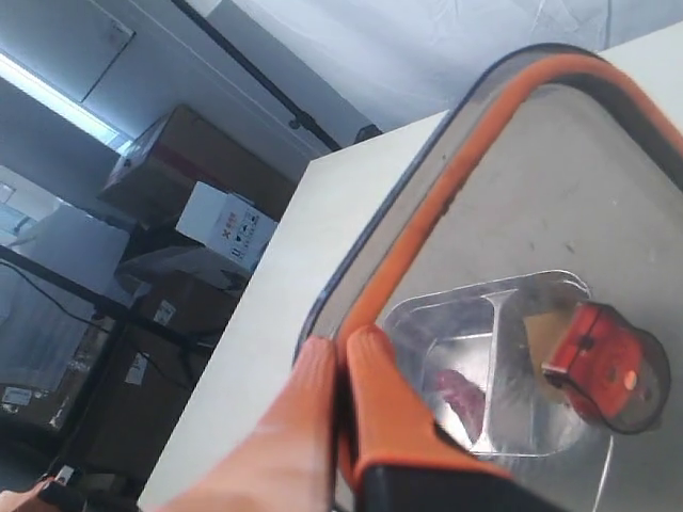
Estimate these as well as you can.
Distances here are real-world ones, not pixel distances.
A straight line from the spot at (249, 216) to the spot at (41, 125) would be 0.8m long.
Looking through the camera, the spot at (200, 78) is about 1.5m away.
Between the spot at (41, 125) and the spot at (215, 93), the greater distance from the camera belongs to the spot at (41, 125).
In camera coordinates, the spot at (153, 328) has a depth of 1.7m.
